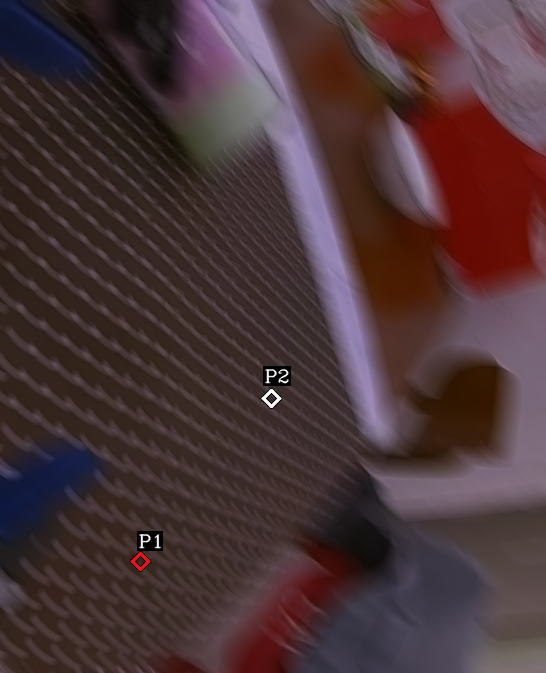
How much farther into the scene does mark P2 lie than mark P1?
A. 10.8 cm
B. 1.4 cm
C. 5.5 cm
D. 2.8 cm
A
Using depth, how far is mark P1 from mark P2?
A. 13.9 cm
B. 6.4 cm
A
